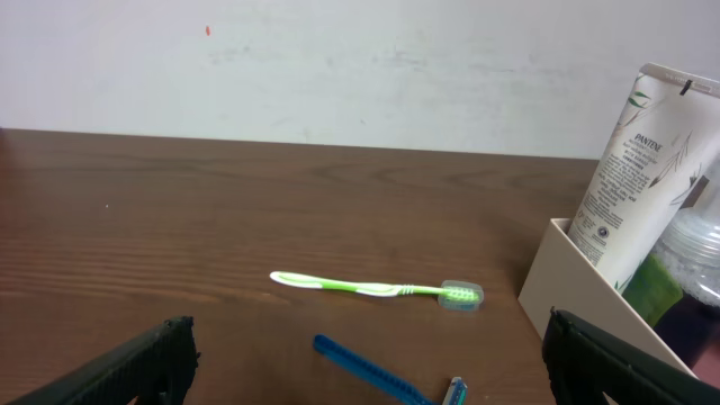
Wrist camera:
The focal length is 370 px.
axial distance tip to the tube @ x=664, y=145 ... 5.4 inches
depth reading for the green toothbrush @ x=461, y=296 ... 12.4 inches
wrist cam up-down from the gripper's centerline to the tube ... Up 0.3 inches
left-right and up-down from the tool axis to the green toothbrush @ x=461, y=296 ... Right 3.4 inches, then down 5.4 inches
